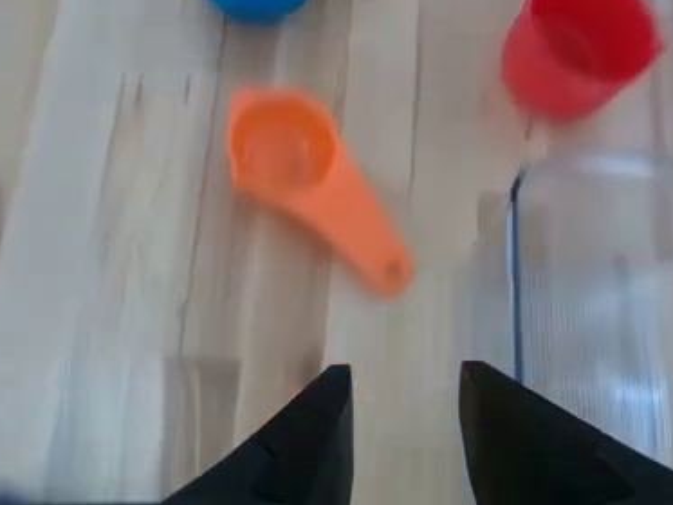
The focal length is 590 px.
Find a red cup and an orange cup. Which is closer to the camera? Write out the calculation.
Red cup: pixel (581, 47), depth ≈ 38.7 cm
Orange cup: pixel (296, 172), depth ≈ 33.0 cm
Comparison: 33.0 < 38.7
Closer to the camera: orange cup
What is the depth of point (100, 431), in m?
0.291
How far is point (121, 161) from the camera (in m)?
0.326
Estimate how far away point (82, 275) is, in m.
0.308
